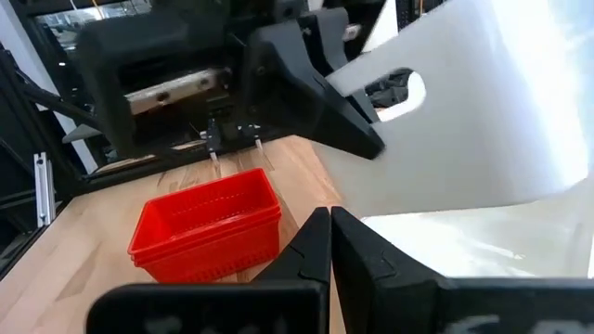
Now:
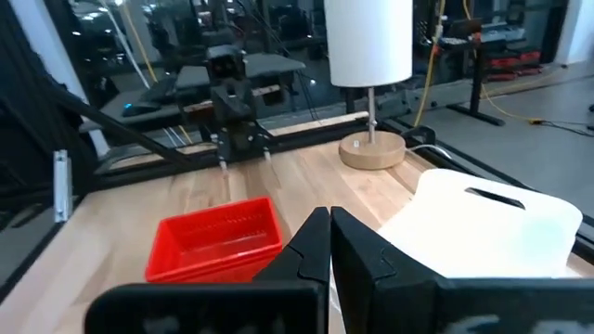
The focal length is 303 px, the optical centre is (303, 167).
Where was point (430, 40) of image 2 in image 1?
hidden
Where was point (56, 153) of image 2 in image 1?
[36, 156]
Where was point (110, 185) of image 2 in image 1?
[96, 187]
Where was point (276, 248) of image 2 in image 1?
[271, 211]
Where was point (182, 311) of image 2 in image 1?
on the gripper
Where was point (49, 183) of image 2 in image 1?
[31, 191]
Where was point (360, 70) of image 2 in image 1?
hidden
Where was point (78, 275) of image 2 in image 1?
[61, 272]
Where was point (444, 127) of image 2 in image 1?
hidden
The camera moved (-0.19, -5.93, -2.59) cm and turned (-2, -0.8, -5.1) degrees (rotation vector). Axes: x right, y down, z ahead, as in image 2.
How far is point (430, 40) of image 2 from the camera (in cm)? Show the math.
In image 1: hidden, so can't triangulate
Depth ≈ 242.0 cm
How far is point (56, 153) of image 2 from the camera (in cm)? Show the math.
In image 1: (36, 156)
Lens distortion: small
With the camera's turn undone = (36, 156) rotated by (2, 0.8, 5.1) degrees = (45, 122)
Shift in y = 122 - 153 = -31 px
Pixels from centre = 122 - 167 = -45 px
Depth = (focal length × move down - pixels from centre × move ahead) / shift = (303 × (-5.93) - (-45) × (-2.59)) / (-31) = (-1796.79 - 116.55) / (-31) = -1913.34 / (-31) = 61.7 cm
